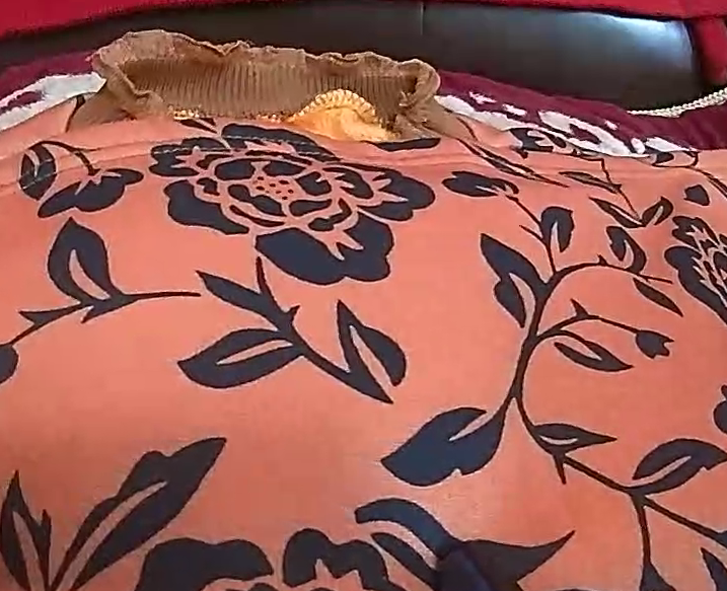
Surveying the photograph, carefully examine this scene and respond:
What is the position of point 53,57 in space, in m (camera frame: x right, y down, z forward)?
(-0.177, -0.151, 0.326)

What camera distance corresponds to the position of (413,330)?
0.143 meters

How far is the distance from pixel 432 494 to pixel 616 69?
496 mm

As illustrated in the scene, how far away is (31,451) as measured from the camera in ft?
0.334

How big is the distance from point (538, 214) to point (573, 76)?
0.339 meters

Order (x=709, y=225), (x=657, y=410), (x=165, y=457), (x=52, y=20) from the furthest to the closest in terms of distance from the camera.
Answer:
(x=52, y=20) > (x=709, y=225) > (x=657, y=410) > (x=165, y=457)

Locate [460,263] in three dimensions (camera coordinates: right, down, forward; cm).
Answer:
(2.6, -0.9, 16.7)

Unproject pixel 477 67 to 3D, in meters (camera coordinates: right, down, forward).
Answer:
(0.092, -0.169, 0.442)

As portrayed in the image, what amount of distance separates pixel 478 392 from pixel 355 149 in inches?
4.01

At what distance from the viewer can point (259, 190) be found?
165 mm

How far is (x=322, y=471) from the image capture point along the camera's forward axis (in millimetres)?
111

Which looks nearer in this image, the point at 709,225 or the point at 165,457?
the point at 165,457

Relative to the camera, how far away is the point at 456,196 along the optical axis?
0.190m

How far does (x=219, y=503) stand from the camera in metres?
0.101

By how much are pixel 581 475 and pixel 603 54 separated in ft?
1.527

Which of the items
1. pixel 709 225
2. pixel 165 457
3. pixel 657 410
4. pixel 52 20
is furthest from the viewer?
pixel 52 20

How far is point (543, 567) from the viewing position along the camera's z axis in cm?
10.6

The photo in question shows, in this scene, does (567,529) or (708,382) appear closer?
(567,529)

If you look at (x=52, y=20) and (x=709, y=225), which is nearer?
(x=709, y=225)

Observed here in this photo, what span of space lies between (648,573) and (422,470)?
0.173 feet

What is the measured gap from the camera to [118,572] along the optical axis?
8.9cm

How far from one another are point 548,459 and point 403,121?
16.5cm

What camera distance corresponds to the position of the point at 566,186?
0.225 metres
